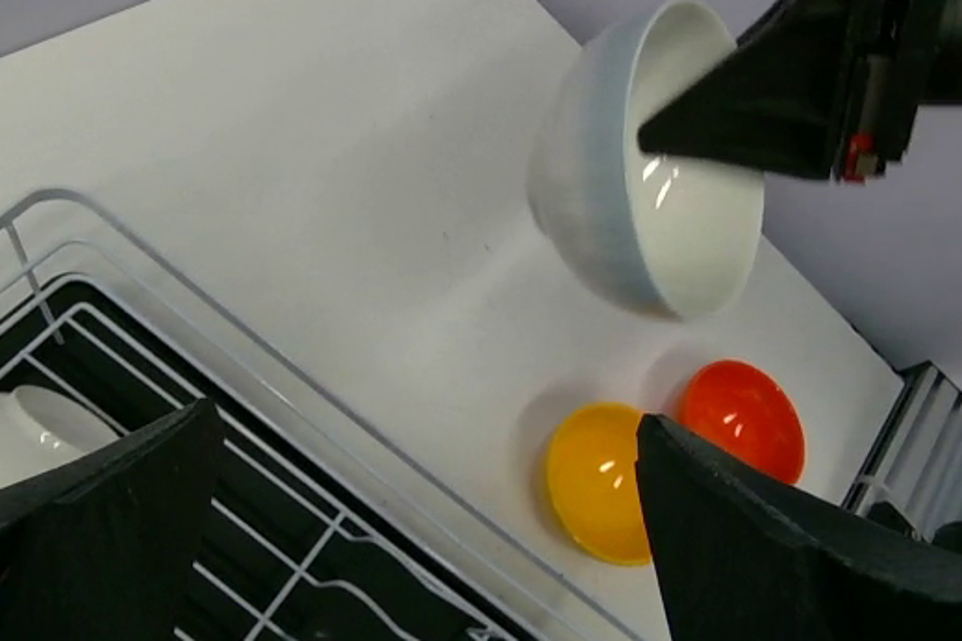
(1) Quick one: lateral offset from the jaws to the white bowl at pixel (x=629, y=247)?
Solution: right by 64mm
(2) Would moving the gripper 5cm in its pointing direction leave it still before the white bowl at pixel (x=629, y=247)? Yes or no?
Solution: yes
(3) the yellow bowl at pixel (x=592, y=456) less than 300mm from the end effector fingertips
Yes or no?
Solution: no
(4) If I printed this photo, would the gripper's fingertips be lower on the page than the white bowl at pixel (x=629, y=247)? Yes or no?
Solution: yes
